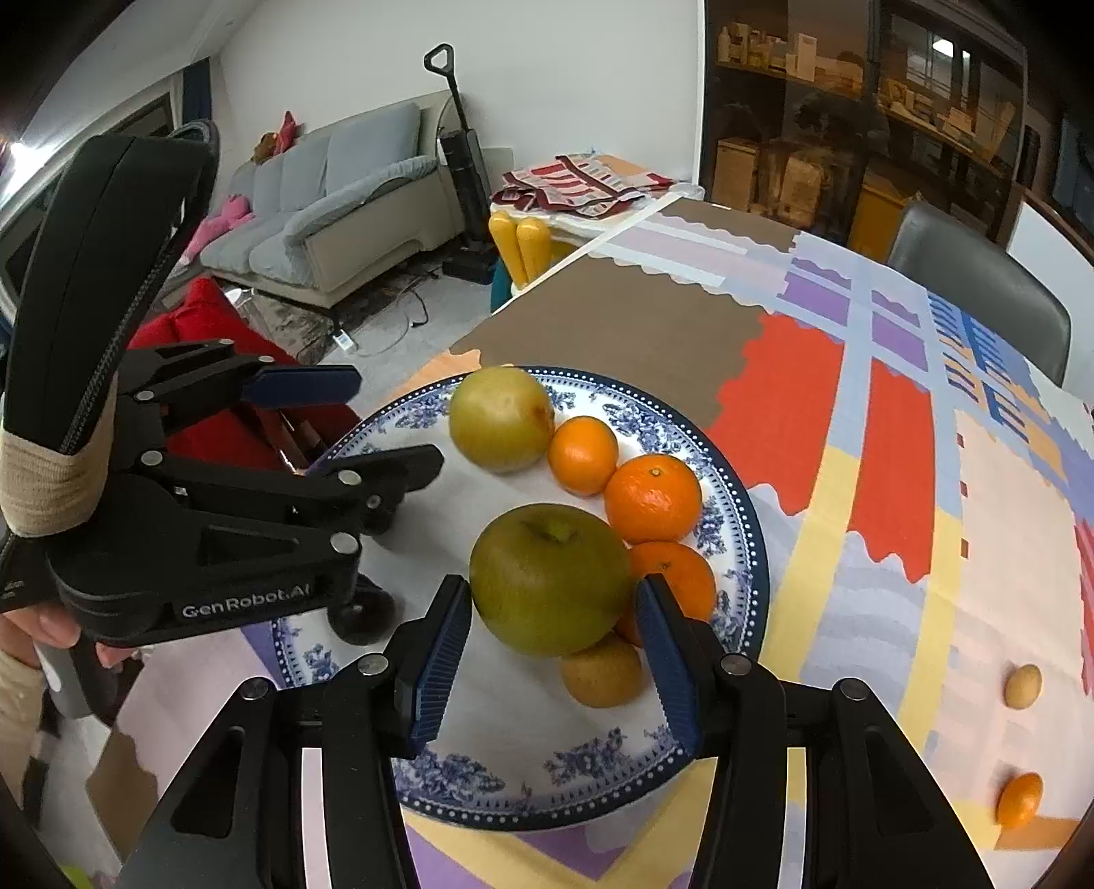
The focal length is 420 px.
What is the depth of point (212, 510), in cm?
8.5
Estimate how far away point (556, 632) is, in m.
0.10
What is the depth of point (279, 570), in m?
0.08
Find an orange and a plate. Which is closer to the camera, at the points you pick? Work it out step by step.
Orange: at (582, 455), depth: about 17.2 cm
Plate: at (518, 758), depth: about 12.1 cm
Comparison: 12.1 < 17.2
Closer to the camera: plate
